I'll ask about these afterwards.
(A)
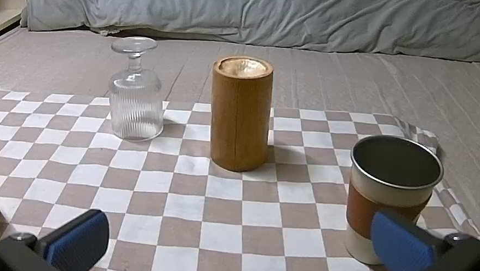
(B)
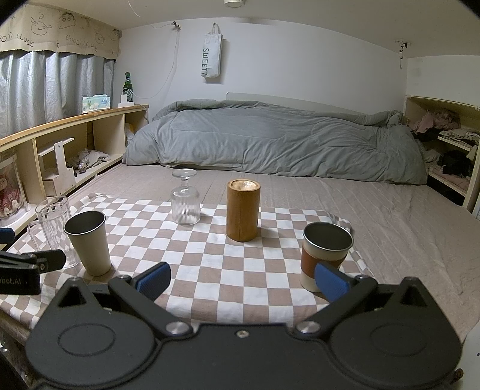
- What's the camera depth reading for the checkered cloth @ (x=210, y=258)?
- 42.0 centimetres
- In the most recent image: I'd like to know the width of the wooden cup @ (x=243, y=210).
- 6.6 centimetres
